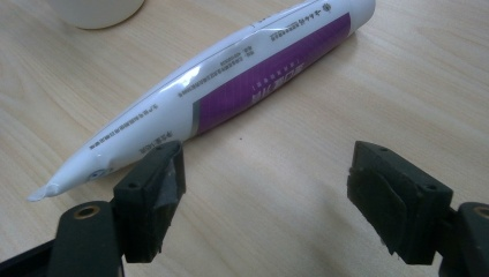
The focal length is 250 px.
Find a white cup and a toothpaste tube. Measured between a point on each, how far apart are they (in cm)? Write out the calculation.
White cup: pixel (87, 14), depth ≈ 17.2 cm
Toothpaste tube: pixel (230, 77), depth ≈ 12.6 cm
Offset across the image ≈ 11.6 cm
Depth offset = 17.2 − 12.6 = 4.6 cm
Total distance = √(offset across the image² + depth offset²) = √(11.6² + 4.6²) = 12.5 cm
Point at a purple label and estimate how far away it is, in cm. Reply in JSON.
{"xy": [234, 96], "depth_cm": 12.9}
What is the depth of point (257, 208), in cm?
12.3
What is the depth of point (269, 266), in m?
0.112
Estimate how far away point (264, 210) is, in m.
0.122
